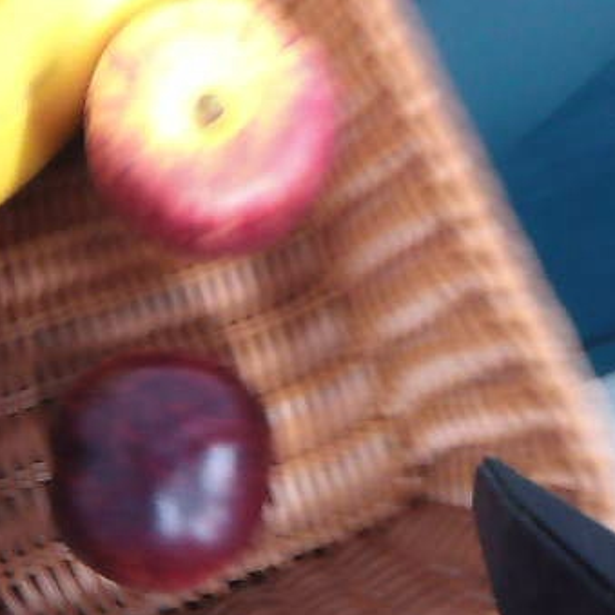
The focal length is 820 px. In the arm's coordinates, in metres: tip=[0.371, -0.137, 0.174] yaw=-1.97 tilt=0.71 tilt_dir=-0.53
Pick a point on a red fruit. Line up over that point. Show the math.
Red fruit: pixel (211, 93)
Where the gripper would land: (202, 522)
Error right in the image ≈ 0.001 m
Error up in the image ≈ 0.107 m
Image right, in the arm's axes = (cos(yaw), sin(yaw)) = (cos(-1.97), sin(-1.97)) = (-0.389, -0.921)
Image up, in the arm's axes = (-sin(yaw), cos(yaw)) = (0.921, -0.389)
Move = error right × image right + error up × image up = 0.001 × (-0.389, -0.921) + 0.107 × (0.921, -0.389) = (0.098, -0.043) m
Target = tip + move = (0.371, -0.137) + (0.098, -0.043) = (0.469, -0.180) m
Length of the move = √(0.098² + (-0.043)²) = 0.107 m
Lined up before moving (within 0.02 m)? 0.107 ≥ 0.02, so no
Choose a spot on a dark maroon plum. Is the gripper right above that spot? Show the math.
Dark maroon plum: pixel (158, 434)
Where the gripper would land: (202, 522)
Error right in the image ≈ -0.010 m
Error up in the image ≈ 0.019 m
Image right, in the arm's axes = (cos(yaw), sin(yaw)) = (cos(-1.97), sin(-1.97)) = (-0.389, -0.921)
Image up, in the arm's axes = (-sin(yaw), cos(yaw)) = (0.921, -0.389)
Move = error right × image right + error up × image up = -0.010 × (-0.389, -0.921) + 0.019 × (0.921, -0.389) = (0.021, 0.002) m
Target = tip + move = (0.371, -0.137) + (0.021, 0.002) = (0.392, -0.135) m
Length of the move = √(0.021² + 0.002²) = 0.021 m
Lined up (within 0.02 m)? 0.021 ≥ 0.02, so no
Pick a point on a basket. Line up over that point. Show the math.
Basket: pixel (401, 343)
Where the gripper would land: (202, 522)
Error right in the image ≈ 0.064 m
Error up in the image ≈ 0.055 m
Image right, in the arm's axes = (cos(yaw), sin(yaw)) = (cos(-1.97), sin(-1.97)) = (-0.389, -0.921)
Image up, in the arm's axes = (-sin(yaw), cos(yaw)) = (0.921, -0.389)
Move = error right × image right + error up × image up = 0.064 × (-0.389, -0.921) + 0.055 × (0.921, -0.389) = (0.026, -0.080) m
Target = tip + move = (0.371, -0.137) + (0.026, -0.080) = (0.397, -0.217) m
Length of the move = √(0.026² + (-0.080)²) = 0.084 m
Lined up before moving (within 0.02 m)? 0.084 ≥ 0.02, so no
